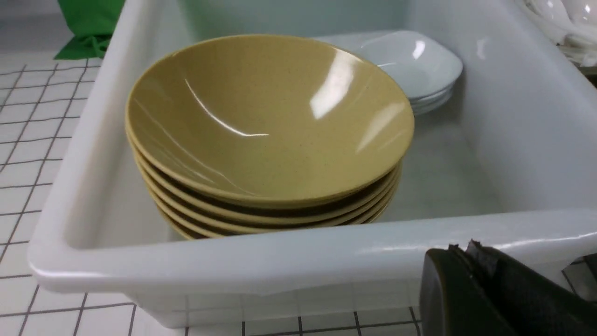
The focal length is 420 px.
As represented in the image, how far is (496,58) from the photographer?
433 millimetres

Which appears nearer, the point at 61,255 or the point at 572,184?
the point at 61,255

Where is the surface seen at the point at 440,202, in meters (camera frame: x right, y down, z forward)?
(0.146, 0.031, 0.440)

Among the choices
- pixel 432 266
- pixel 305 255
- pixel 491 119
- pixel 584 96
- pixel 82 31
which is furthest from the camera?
pixel 82 31

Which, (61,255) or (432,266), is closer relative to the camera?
(432,266)

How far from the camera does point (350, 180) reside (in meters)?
0.358

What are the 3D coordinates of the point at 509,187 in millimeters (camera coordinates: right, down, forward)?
(209, 14, 422)

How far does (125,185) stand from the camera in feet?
1.128

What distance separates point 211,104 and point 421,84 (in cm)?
24.9

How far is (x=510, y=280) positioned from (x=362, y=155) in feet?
0.900

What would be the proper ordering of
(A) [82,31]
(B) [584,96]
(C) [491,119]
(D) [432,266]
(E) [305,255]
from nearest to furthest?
1. (D) [432,266]
2. (E) [305,255]
3. (B) [584,96]
4. (C) [491,119]
5. (A) [82,31]

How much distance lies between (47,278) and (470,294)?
229mm

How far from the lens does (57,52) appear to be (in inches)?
27.41

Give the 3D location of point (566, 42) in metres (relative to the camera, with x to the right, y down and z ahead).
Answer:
(0.332, -0.163, 0.525)

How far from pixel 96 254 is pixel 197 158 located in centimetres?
15.4

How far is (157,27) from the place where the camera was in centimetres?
50.2

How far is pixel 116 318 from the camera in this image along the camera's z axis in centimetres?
37.1

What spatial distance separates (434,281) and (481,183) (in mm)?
383

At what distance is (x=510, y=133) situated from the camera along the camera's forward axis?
16.32 inches

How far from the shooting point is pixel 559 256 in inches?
9.95

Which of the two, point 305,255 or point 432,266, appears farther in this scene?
point 305,255

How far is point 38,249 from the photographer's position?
0.244 metres

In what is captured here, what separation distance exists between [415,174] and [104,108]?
12.45 inches
